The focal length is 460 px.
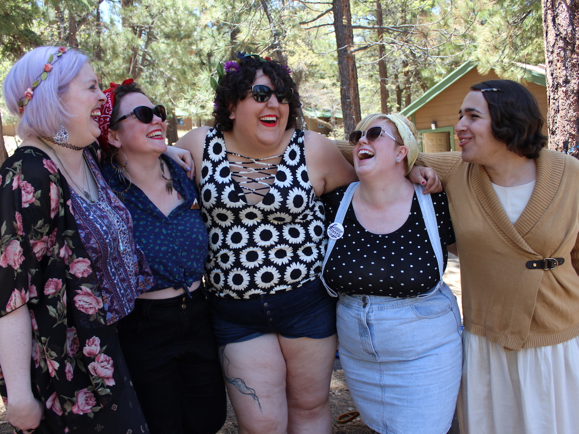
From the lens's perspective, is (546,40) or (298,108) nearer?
(298,108)

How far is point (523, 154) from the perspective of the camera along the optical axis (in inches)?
85.4

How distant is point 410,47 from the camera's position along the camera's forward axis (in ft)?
31.4

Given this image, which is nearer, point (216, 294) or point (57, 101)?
point (57, 101)

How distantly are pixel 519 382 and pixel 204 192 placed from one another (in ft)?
5.80

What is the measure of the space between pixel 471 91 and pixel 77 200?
1.88 metres

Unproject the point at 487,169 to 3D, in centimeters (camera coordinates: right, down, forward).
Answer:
(97, -23, 228)

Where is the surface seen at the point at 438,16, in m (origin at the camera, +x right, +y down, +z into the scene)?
(3.64, -4.91, 11.38)

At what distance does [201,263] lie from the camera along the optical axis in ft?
7.34

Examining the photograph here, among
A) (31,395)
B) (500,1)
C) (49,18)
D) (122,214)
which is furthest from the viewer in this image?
(49,18)

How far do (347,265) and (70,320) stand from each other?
121cm

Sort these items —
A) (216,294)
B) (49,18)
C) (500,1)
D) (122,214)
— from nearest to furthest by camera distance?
1. (122,214)
2. (216,294)
3. (500,1)
4. (49,18)

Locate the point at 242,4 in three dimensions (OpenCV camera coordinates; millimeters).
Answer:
(-1045, -4715, 10277)

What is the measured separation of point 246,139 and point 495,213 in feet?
4.15

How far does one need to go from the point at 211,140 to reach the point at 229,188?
34 centimetres

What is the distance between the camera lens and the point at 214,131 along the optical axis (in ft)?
8.22

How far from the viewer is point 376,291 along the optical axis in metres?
2.19

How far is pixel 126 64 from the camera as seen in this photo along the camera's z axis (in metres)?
13.3

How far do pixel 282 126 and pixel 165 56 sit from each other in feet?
41.3

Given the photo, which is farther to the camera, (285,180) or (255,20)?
(255,20)

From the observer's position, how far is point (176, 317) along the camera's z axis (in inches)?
85.9

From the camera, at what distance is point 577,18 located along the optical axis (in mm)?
3192

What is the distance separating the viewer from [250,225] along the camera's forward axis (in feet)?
7.52
